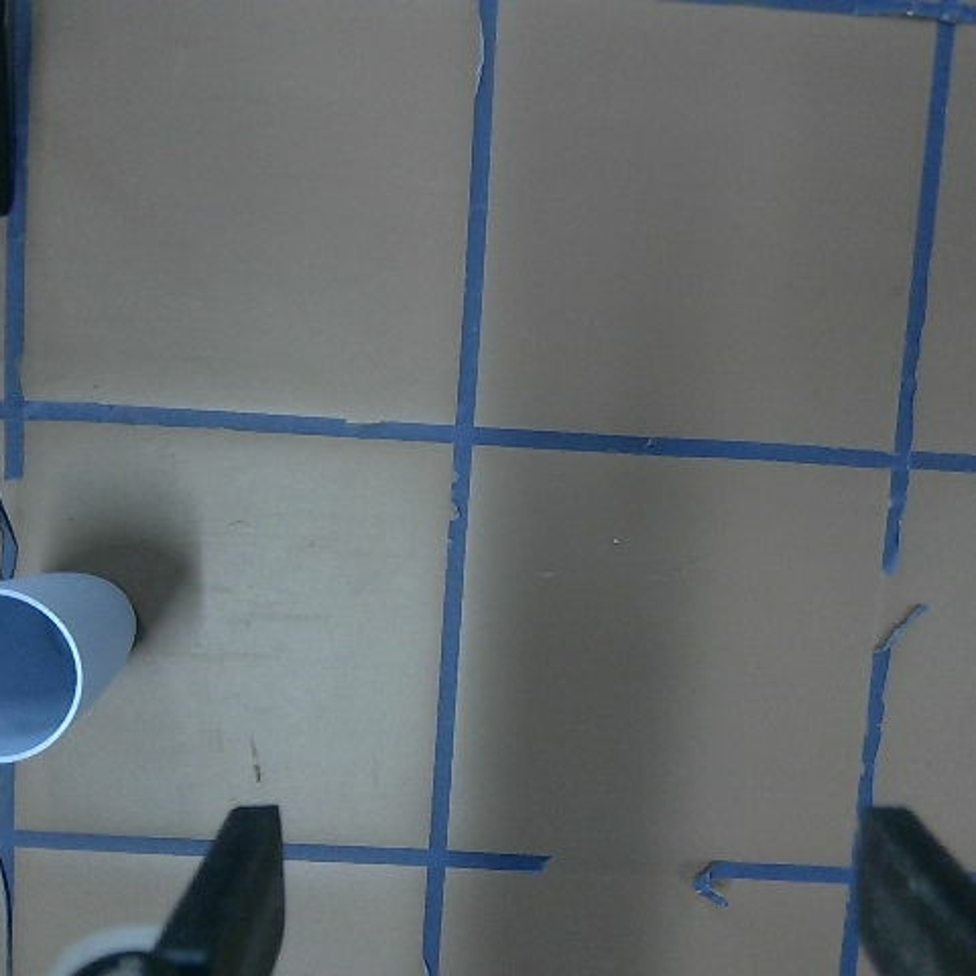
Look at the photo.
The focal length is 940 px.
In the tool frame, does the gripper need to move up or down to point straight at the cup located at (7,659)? down
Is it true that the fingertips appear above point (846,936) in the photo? yes
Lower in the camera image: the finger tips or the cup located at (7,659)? the finger tips
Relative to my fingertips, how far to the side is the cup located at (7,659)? 25.9 centimeters left
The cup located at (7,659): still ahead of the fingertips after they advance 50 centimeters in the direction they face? no
